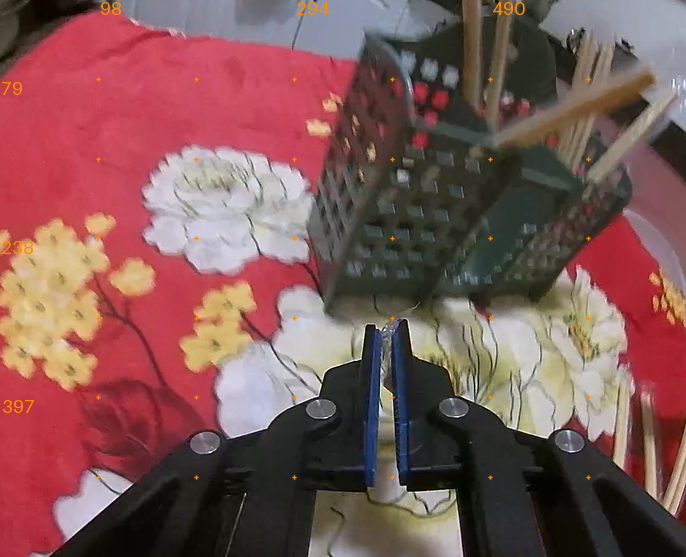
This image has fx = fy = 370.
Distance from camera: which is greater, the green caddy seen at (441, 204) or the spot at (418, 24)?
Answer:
The spot at (418, 24)
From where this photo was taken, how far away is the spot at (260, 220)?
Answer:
About 0.211 m
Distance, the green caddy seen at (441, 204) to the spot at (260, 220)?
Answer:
About 0.106 m
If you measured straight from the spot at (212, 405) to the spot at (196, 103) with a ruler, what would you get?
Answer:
About 0.250 m
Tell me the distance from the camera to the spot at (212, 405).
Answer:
About 0.137 m
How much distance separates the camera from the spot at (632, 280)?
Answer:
About 0.303 m
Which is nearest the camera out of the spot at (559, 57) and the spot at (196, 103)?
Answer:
The spot at (196, 103)
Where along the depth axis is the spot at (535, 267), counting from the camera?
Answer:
About 0.222 m
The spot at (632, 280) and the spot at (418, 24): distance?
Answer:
About 1.294 m
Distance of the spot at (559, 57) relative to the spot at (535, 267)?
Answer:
About 0.611 m
